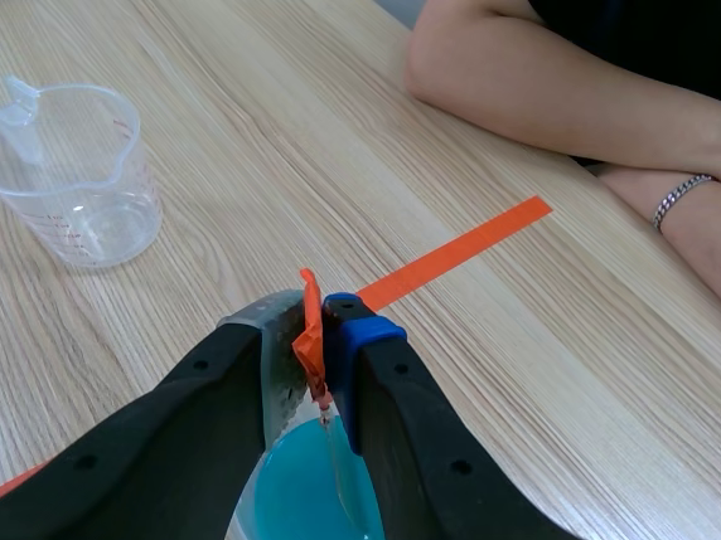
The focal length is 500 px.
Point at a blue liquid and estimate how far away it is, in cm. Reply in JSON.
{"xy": [303, 525], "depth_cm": 24.2}
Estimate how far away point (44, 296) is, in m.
0.318
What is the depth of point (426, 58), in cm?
42.1
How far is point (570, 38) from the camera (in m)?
0.408
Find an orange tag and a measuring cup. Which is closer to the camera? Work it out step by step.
Orange tag: at (309, 351), depth ≈ 11.0 cm
Measuring cup: at (59, 154), depth ≈ 32.3 cm
Comparison: 11.0 < 32.3
Answer: orange tag
